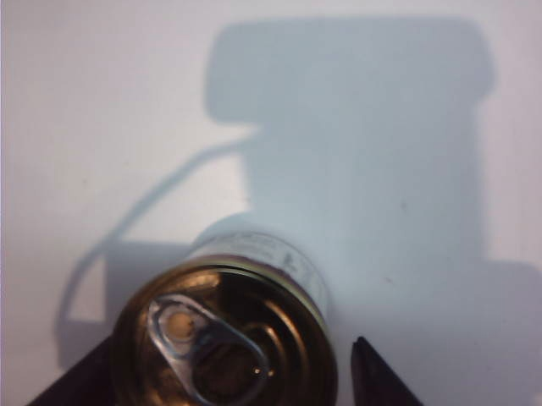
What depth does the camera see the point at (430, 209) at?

about 4.5in

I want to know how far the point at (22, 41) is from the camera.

about 4.9in

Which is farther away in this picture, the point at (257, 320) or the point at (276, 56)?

the point at (276, 56)

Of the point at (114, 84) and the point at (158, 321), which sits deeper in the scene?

the point at (114, 84)

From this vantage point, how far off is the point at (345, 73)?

about 4.4in

